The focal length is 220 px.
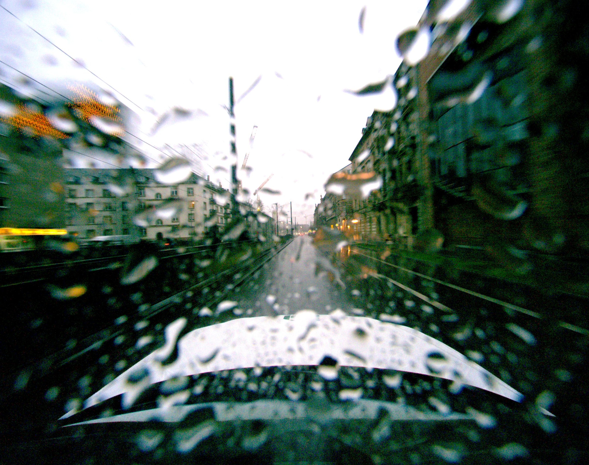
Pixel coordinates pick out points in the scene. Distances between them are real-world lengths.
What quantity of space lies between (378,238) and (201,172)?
88.0ft

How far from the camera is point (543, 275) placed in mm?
6478

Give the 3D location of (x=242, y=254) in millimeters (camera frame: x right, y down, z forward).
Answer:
(-2320, 943, 9169)

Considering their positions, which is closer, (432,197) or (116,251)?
(116,251)

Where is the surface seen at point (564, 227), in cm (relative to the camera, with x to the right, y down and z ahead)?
(1063, -13, 881)

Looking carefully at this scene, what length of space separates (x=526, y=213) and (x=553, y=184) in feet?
8.56

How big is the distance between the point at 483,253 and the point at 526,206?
2938mm

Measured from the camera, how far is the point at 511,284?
6494mm

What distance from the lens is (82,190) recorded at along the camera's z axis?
51.4 m

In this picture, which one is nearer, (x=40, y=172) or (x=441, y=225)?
(x=441, y=225)

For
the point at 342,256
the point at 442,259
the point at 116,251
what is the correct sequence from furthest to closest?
the point at 342,256, the point at 442,259, the point at 116,251

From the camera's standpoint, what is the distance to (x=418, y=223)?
65.7 feet

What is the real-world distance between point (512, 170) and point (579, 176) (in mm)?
2035

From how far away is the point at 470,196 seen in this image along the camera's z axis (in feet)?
39.2

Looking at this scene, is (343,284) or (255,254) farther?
(255,254)

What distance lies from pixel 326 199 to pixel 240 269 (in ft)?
122

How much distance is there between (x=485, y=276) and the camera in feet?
24.2

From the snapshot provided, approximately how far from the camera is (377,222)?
30.2 metres

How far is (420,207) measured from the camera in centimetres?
1866

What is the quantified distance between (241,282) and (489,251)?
13.6 m

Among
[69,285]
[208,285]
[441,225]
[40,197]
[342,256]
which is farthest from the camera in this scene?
[342,256]

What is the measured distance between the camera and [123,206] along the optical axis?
331cm

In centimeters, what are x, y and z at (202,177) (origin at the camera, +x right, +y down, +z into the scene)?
(-286, -158, 654)
